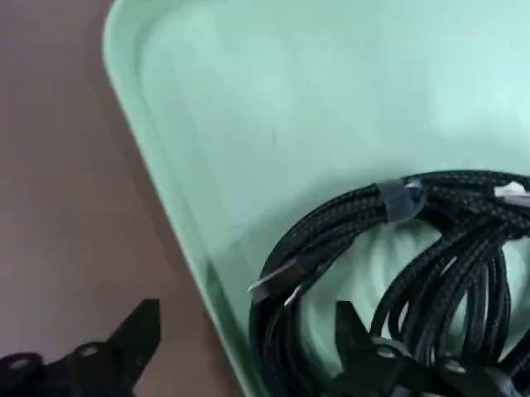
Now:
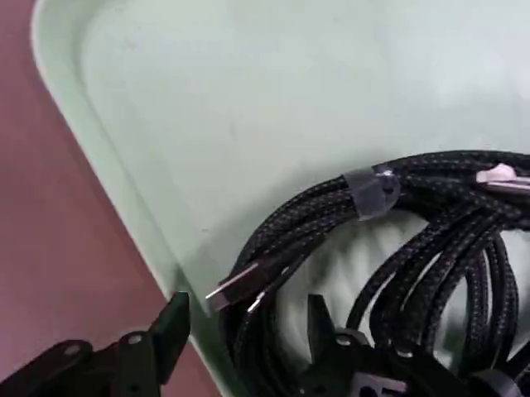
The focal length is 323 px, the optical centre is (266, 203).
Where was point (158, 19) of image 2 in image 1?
[217, 33]
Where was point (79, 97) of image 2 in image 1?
[135, 95]
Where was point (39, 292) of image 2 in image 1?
[68, 279]
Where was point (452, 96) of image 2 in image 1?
[458, 124]
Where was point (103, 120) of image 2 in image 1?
[155, 118]
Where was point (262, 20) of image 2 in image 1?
[308, 44]
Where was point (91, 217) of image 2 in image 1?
[131, 208]
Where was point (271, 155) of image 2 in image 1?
[304, 163]
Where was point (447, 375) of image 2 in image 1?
on the gripper
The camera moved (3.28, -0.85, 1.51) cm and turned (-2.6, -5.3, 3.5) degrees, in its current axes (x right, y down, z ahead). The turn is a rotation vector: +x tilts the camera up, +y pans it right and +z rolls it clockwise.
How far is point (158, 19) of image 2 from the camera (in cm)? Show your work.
Match in image 1: (217, 33)
Lens distortion: small
Without the rotation = (217, 33) rotated by (2.6, 5.3, -3.5) degrees = (236, 18)
Shift in x = 236 - 158 = 78 px
Pixels from centre = 236 - 266 = -30 px
Depth = (focal length * move right - pixels from centre * move ahead) / shift = (323 * 3.28 - (-30) * 1.51) / 78 = (1059.44 - (-45.3)) / 78 = 1104.74 / 78 = 14.2 cm
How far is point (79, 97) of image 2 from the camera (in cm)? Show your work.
Match in image 1: (135, 95)
Lens distortion: small
Without the rotation = (135, 95) rotated by (2.6, 5.3, -3.5) degrees = (160, 90)
Shift in x = 160 - 79 = 81 px
Pixels from centre = 160 - 266 = -106 px
Depth = (focal length * move right - pixels from centre * move ahead) / shift = (323 * 3.28 - (-106) * 1.51) / 81 = (1059.44 - (-160.06)) / 81 = 1219.5 / 81 = 15.1 cm
